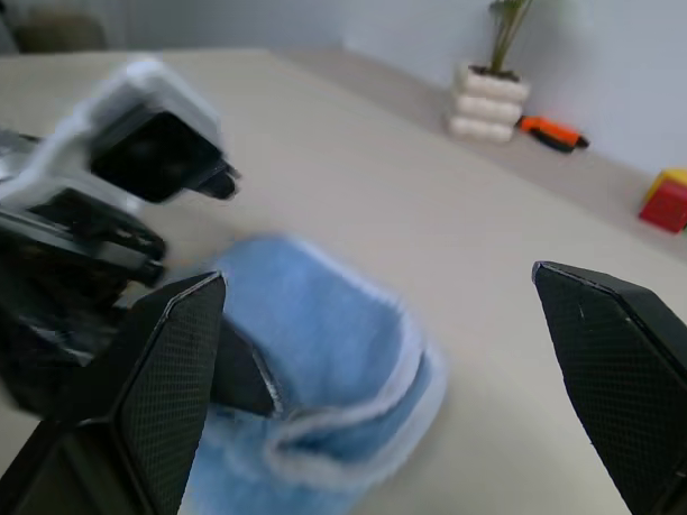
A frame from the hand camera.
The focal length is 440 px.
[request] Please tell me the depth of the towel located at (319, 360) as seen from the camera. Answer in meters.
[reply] 0.211 m
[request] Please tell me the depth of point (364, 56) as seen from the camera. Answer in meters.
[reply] 0.831 m
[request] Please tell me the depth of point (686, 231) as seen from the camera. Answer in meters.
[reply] 0.451 m
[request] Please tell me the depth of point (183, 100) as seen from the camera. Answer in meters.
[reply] 0.166 m
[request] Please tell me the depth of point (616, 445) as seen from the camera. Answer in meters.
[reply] 0.073 m
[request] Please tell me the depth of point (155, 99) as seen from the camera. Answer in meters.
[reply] 0.155 m
